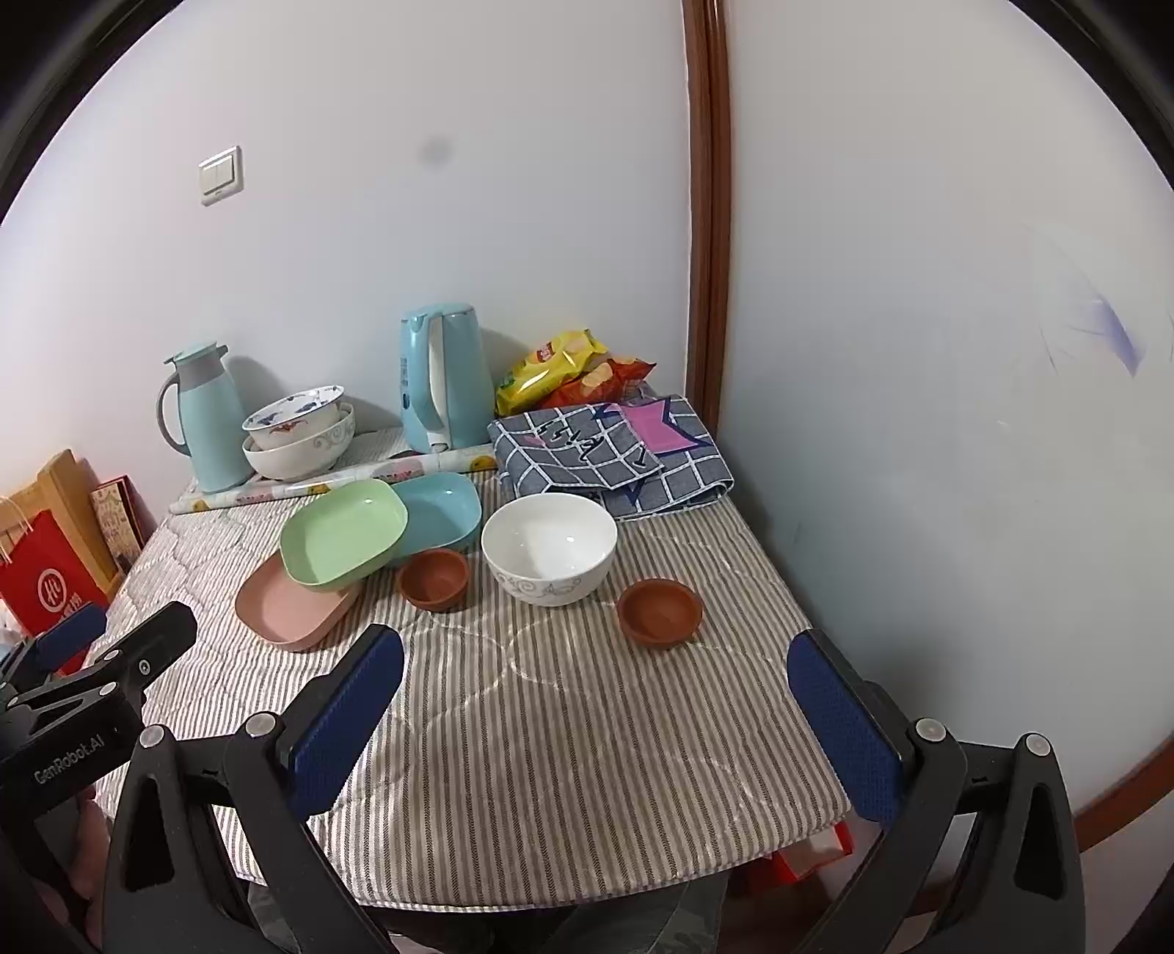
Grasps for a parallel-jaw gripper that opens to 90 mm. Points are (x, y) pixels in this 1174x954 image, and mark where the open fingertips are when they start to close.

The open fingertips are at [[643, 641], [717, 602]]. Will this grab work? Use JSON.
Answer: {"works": false, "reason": "slips"}

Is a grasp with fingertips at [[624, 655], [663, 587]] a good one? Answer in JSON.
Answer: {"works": true}

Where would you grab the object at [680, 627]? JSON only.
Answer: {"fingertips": [[610, 630], [706, 627]]}

